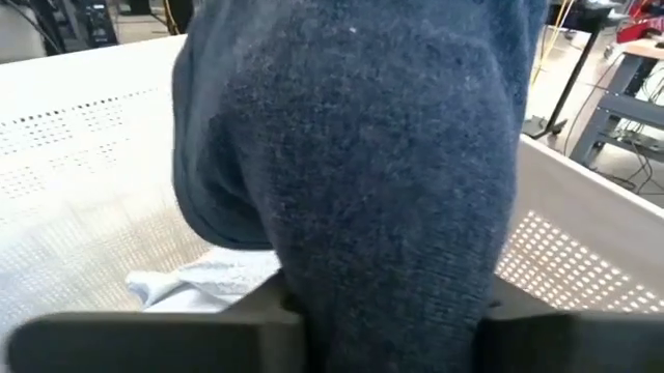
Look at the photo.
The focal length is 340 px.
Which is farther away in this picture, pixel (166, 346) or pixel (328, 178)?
Pixel (328, 178) is deeper.
